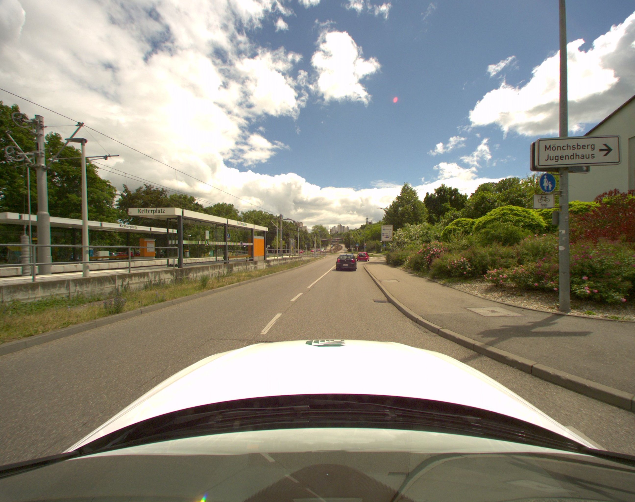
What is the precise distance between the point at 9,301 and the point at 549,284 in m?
12.5

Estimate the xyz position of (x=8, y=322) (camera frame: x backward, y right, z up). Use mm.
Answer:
(-4251, -5604, -1288)

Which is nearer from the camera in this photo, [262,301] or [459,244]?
[262,301]

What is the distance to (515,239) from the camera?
1058 cm

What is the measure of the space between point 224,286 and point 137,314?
4131 mm

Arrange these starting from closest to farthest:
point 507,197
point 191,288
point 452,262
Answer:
1. point 191,288
2. point 452,262
3. point 507,197

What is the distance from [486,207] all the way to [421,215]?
7038 millimetres

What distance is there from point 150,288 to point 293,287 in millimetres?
5324

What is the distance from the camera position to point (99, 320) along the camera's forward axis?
4856 millimetres

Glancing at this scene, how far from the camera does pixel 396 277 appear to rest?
13.3 meters

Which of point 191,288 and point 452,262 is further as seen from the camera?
point 452,262

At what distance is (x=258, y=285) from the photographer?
10847 mm

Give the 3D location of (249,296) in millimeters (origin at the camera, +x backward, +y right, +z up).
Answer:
(-8262, -2521, -1609)

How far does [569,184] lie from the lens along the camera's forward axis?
24914 mm

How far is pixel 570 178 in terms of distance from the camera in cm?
2489

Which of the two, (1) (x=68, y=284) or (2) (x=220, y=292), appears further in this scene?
(2) (x=220, y=292)

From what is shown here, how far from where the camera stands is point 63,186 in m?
21.4

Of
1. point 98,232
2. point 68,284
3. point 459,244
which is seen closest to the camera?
point 68,284

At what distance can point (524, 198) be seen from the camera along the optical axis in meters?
23.5

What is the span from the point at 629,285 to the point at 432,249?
8072 millimetres

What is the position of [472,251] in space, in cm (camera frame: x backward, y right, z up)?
(-1009, 639, -10)

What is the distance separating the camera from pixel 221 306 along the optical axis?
6788 mm

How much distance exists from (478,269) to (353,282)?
5.59 metres
